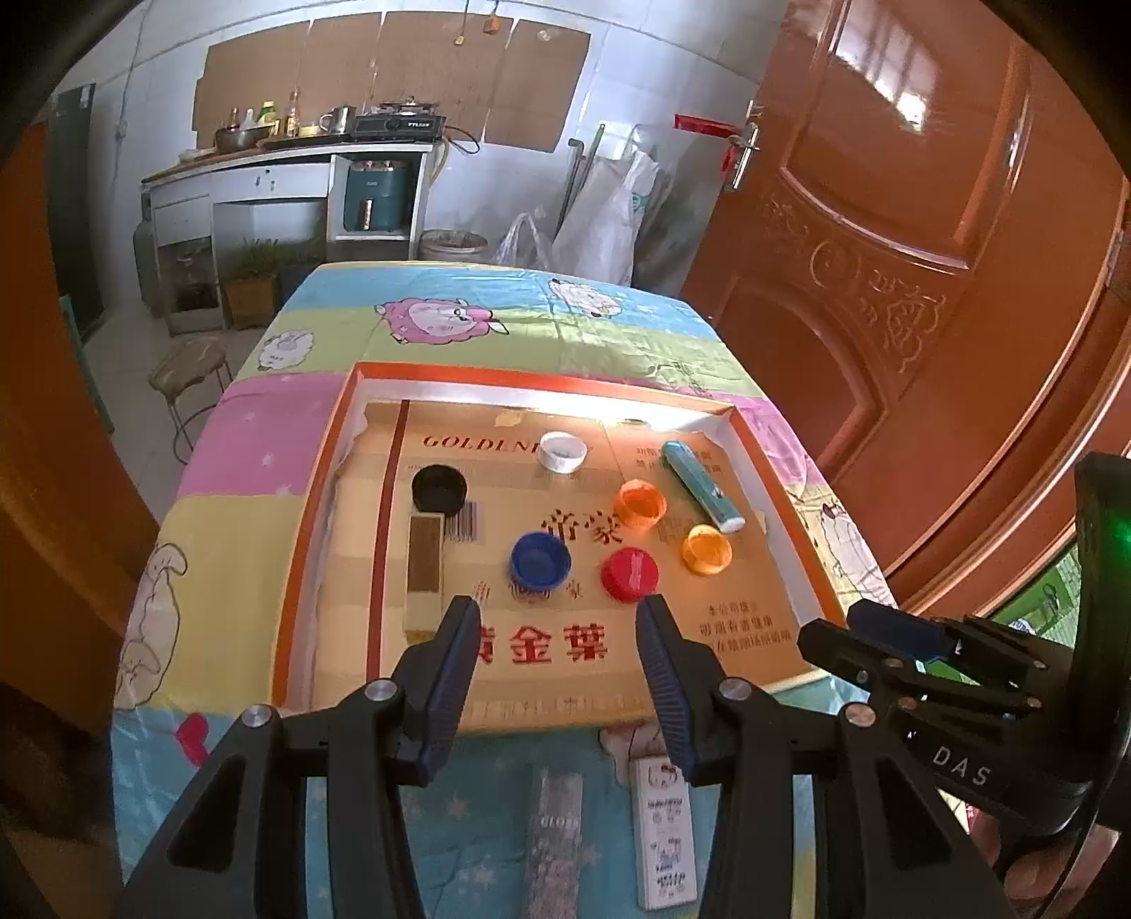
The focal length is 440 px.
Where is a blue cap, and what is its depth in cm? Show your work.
Position in the image: (541, 560)
Opposite edges: (540, 531), (540, 595)
Size in the image = 595 - 531 = 64 px
Actual size ≈ 3.3 cm
Depth = focal length × actual size / size in the image = 440 × 3.3 / 64 = 22.7 cm
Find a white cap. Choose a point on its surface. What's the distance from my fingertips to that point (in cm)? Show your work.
Where the fingertips would meet: at (561, 607), depth ≈ 13.1 cm
White cap: at (563, 451), depth ≈ 27.9 cm
Ahead = object depth - fingertip depth = 27.9 - 13.1 = 14.8 cm
Right of the fingertips ≈ 0.1 cm
Down from the fingertips ≈ -6.3 cm
Straight-line distance = √(ahead² + right² + down²) = √(14.8² + 0.1² + (-6.3)²) = 16.1 cm
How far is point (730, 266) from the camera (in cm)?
82.4
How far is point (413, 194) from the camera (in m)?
1.240
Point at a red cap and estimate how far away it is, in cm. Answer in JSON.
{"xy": [630, 575], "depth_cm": 22.4}
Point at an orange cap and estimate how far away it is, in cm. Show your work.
Position in the image: (642, 502)
Opposite edges: (615, 495), (663, 517)
Size in the image = √((663 - 615)² + (517 - 495)²) = 53 px
Actual size ≈ 3.3 cm
Depth = focal length × actual size / size in the image = 440 × 3.3 / 53 = 27.4 cm
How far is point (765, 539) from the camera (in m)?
0.284
